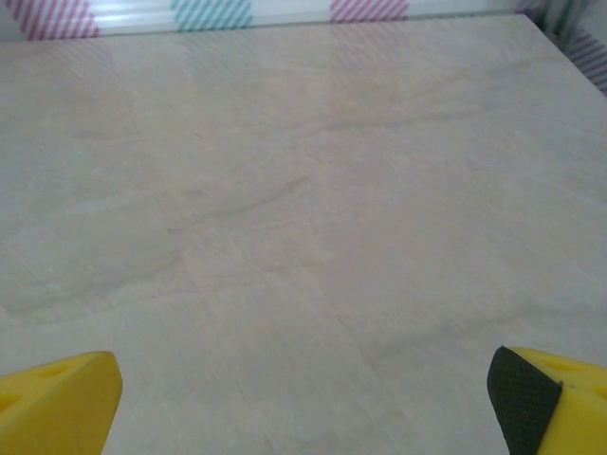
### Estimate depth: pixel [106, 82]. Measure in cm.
Approximately 34.5 cm.

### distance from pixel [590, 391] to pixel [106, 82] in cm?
Roughly 39.8 cm in a straight line.

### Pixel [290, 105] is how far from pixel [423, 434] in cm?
I get 24.8 cm.

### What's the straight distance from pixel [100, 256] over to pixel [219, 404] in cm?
About 11.4 cm apart.

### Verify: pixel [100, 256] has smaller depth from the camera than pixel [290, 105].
Yep.

